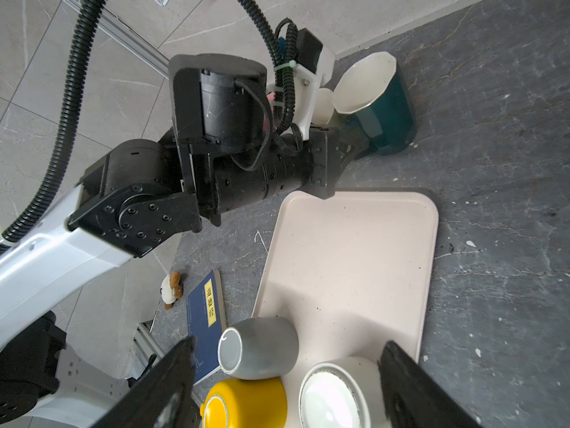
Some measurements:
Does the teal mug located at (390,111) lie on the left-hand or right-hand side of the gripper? Right.
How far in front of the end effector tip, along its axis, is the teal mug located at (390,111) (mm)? Roughly 256 mm.
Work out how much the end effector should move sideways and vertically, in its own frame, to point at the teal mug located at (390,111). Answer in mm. 122 mm right and 62 mm up.
